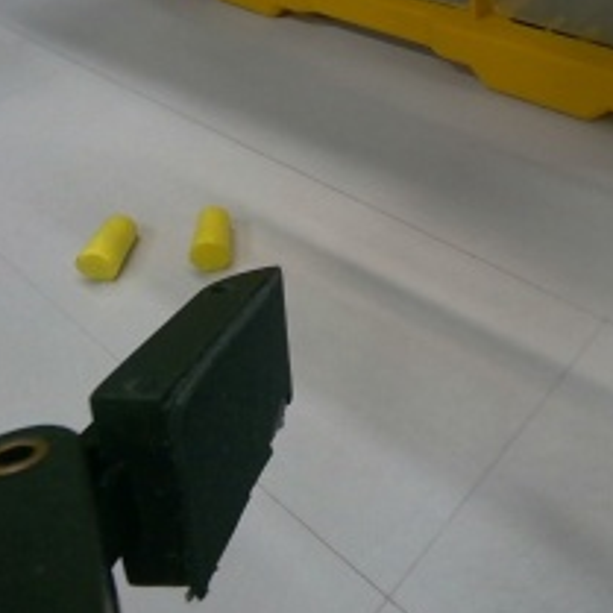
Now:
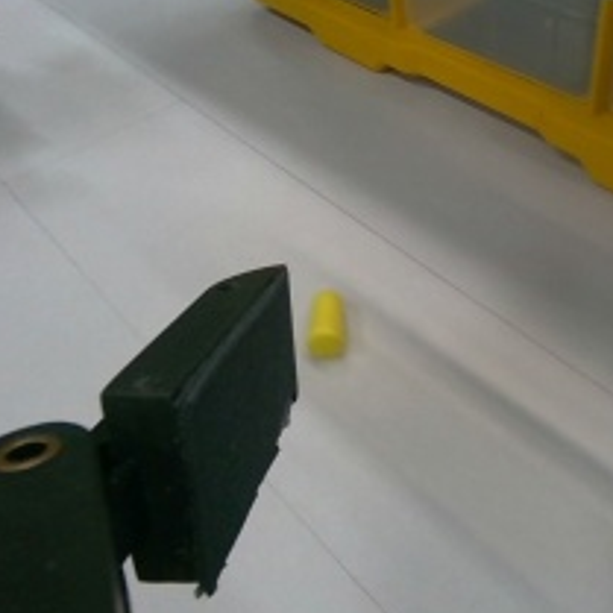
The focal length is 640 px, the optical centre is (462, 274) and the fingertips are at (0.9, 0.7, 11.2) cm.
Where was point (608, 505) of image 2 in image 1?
[498, 369]
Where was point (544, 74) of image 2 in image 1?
out of view
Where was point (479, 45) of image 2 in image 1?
out of view
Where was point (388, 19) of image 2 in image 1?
out of view
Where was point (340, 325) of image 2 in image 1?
[226, 237]
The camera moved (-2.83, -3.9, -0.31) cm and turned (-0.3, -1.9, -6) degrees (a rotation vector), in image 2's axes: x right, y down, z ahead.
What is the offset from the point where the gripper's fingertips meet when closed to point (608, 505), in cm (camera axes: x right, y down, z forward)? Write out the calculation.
In image 1: (498, 369)
Lens distortion: small
With the camera's turn undone = (498, 369) rotated by (0.3, 1.9, 6) degrees = (509, 370)
Shift in y = 370 - 505 = -135 px
Pixels from centre = 370 - 274 = 96 px
Depth = (focal length * move down - pixels from centre * move ahead) / shift = (640 * (-3.9) - 96 * (-0.31)) / (-135) = (-2496 - (-29.76)) / (-135) = -2466.24 / (-135) = 18.3 cm
Right of the camera = (x - centre x) * depth / focal length = (608 - 462) * 18.3 / 640 = 4.2 cm
Down from the camera = (y - centre y) * depth / focal length = (505 - 274) * 18.3 / 640 = 6.6 cm
From the fingertips = (right, down, depth) - fingertips = (4.2, 6.6, 18.3) - (0.9, 0.7, 11.2) = (3.3, 5.9, 7.1) cm
Between the fingers? no
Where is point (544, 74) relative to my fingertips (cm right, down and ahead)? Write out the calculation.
In image 1: out of view, so can't triangulate
Estimated depth: about 27.7 cm
Right of the camera = (x - centre x) * depth / focal length = (544 - 462) * 27.7 / 640 = 3.5 cm
Down from the camera = (y - centre y) * depth / focal length = (74 - 274) * 27.7 / 640 = -8.7 cm
From the fingertips = (right, down, depth) - fingertips = (3.5, -8.7, 27.7) - (0.9, 0.7, 11.2) = (2.6, -9.4, 16.5) cm
Between the fingers? no
